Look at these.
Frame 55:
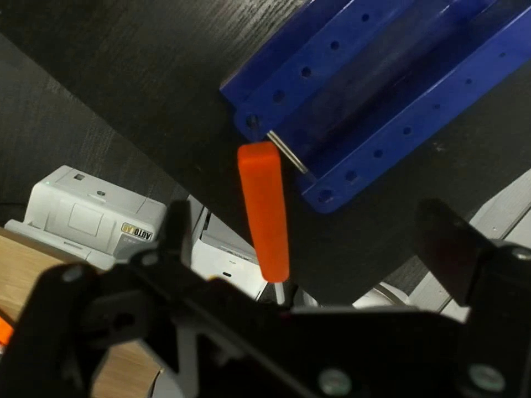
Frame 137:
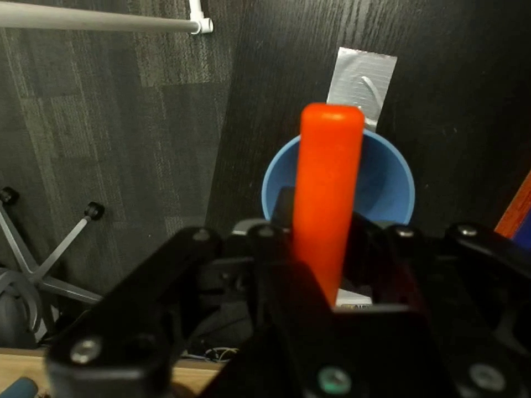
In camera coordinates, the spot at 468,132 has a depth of 32 cm.
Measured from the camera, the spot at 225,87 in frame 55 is 30 cm away.
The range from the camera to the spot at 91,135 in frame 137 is 120 cm.
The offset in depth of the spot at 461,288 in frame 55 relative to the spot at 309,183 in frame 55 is -18 cm.
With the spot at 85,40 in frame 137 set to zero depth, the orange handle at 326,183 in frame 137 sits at -98 cm.
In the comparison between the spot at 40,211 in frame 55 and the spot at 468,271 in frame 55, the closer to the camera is the spot at 468,271 in frame 55.
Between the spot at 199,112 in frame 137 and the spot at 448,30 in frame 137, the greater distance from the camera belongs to the spot at 199,112 in frame 137.
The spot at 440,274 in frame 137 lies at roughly 10 cm from the camera.
